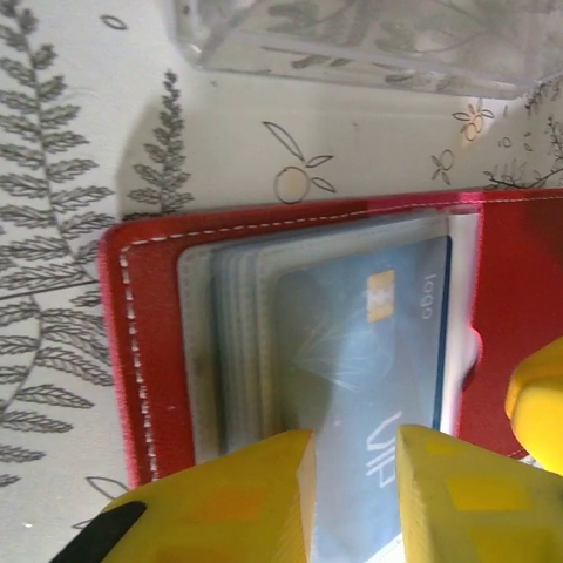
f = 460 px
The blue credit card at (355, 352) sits 2 cm from the gripper's fingertips.
